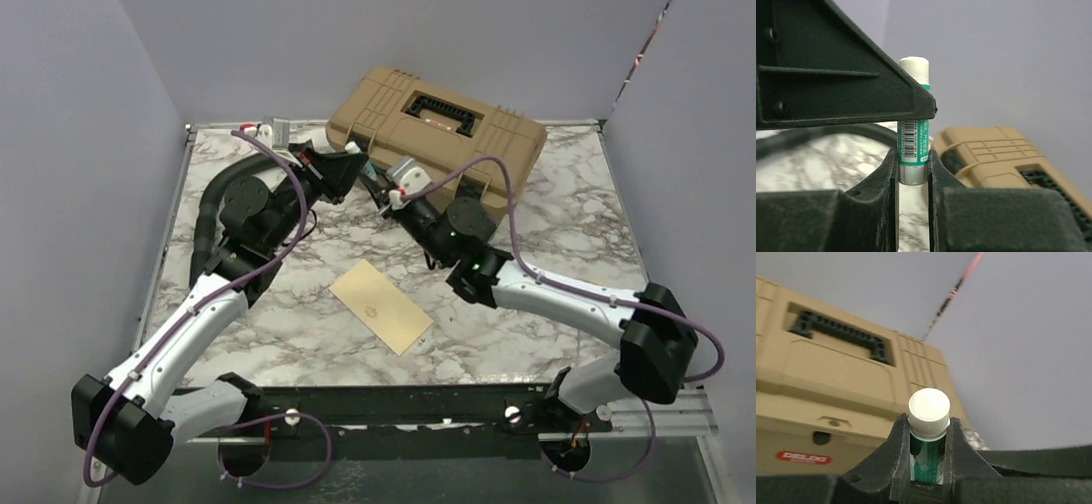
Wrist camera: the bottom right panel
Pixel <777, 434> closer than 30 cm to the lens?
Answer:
no
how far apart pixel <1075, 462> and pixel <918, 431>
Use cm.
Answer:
9.4 cm
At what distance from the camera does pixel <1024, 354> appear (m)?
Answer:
0.786 m
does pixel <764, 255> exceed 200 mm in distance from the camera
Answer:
yes
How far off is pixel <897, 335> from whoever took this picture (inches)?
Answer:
21.8 in
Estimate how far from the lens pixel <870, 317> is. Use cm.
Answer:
79.6 cm
